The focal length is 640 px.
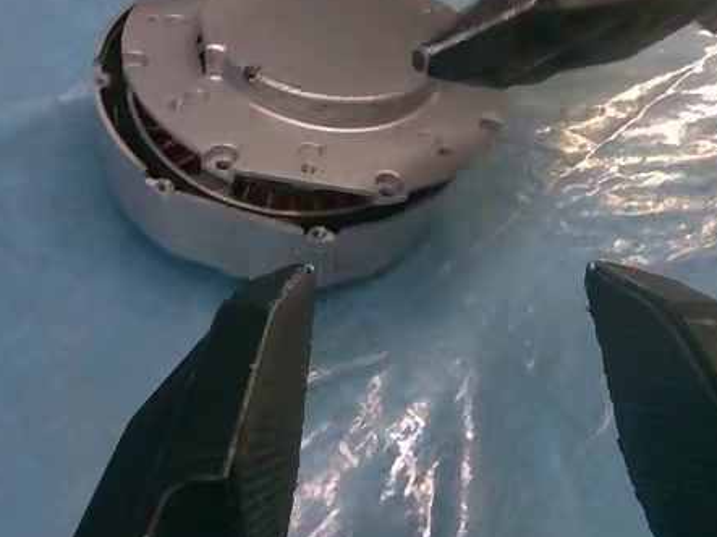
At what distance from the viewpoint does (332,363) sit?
5.68 inches

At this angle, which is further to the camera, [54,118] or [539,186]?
[539,186]

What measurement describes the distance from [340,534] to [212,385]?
0.220 ft

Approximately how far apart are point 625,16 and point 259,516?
0.308ft

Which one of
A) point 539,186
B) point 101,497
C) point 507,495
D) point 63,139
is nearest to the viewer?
point 101,497

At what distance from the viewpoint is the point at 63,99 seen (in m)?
0.17

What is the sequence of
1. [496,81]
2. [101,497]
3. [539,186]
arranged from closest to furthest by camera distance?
1. [101,497]
2. [496,81]
3. [539,186]

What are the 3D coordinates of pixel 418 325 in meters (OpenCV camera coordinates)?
(0.015, 0.014, 0.155)

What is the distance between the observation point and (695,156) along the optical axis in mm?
221

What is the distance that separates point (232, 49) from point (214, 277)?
0.170 ft

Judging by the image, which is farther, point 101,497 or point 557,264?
point 557,264

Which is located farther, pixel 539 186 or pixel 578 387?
pixel 539 186

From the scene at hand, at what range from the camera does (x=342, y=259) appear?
143 millimetres

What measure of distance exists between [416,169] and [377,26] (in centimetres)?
4.2

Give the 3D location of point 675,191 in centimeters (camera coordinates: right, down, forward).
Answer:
(10.6, -2.6, 20.7)

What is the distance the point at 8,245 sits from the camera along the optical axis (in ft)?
0.47

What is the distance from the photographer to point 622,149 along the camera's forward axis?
0.21 metres

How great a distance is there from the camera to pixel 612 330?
0.309 ft

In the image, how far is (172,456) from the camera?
6.4cm

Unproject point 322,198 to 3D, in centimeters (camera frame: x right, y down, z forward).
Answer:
(-0.7, -1.5, 13.2)

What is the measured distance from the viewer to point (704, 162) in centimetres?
22.0

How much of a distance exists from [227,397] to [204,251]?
0.08m

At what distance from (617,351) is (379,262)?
0.237 feet
